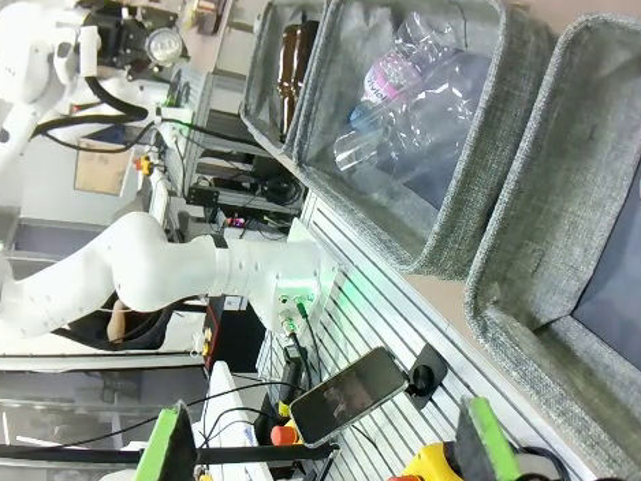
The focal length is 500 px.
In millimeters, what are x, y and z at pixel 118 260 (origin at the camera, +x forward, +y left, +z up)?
(812, 352, -30)

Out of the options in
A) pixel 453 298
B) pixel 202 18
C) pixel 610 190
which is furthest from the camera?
pixel 202 18

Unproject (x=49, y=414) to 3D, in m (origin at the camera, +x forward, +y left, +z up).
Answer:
(3.208, 2.071, -1.294)

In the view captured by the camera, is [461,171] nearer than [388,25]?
Yes

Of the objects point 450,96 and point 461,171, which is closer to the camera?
point 461,171

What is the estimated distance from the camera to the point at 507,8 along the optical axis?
29.8 centimetres

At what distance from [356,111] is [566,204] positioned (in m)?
0.308

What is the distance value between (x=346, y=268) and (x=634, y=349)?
64.7cm

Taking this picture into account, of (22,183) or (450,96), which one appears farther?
(22,183)

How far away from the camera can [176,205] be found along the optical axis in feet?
8.039

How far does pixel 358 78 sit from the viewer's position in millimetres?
572

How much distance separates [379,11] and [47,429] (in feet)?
12.215

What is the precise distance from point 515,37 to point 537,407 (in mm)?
240

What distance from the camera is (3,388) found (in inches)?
125.20

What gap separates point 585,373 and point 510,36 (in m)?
0.235

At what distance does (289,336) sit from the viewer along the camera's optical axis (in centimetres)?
97.2

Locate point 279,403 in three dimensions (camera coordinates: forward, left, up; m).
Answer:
(1.019, 0.088, -0.350)

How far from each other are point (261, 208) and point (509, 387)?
229.8 centimetres

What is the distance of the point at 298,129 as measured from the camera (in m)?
0.598

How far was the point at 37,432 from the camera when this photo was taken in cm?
306.0

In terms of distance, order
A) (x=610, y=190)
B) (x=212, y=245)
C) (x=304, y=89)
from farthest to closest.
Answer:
(x=212, y=245) → (x=304, y=89) → (x=610, y=190)

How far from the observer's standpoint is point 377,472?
723 millimetres

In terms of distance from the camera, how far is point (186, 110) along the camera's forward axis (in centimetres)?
230.4
